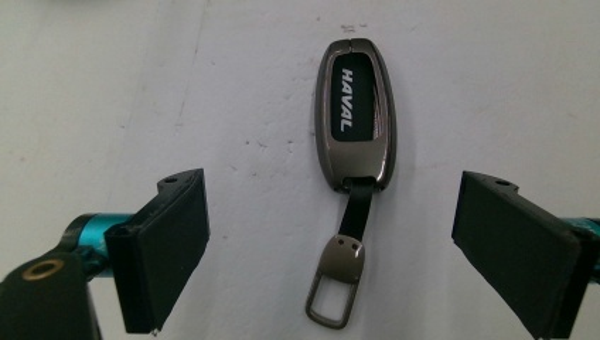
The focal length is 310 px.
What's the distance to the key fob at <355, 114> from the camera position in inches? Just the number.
6.4
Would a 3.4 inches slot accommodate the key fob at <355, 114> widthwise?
Yes
